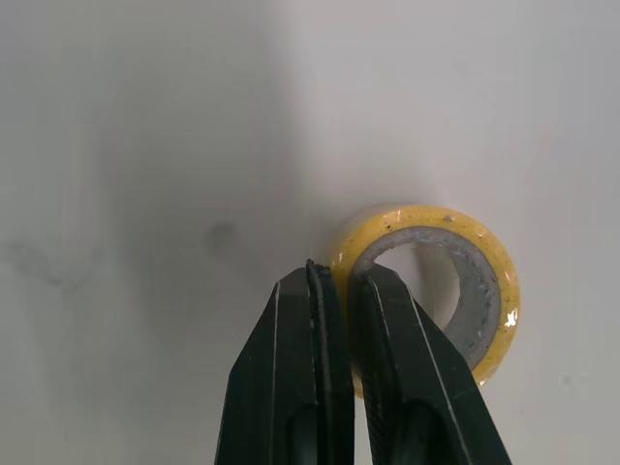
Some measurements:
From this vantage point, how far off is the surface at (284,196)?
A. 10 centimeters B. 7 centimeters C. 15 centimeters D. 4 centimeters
A
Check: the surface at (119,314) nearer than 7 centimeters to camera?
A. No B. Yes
A
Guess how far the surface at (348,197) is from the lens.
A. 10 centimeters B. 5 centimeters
A
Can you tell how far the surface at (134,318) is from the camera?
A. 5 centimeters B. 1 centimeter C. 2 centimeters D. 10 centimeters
D
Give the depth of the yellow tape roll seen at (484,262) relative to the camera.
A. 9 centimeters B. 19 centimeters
A
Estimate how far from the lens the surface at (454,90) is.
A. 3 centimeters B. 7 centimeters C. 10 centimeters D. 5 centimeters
C
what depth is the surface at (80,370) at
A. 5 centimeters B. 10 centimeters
B
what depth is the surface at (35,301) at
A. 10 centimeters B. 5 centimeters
A
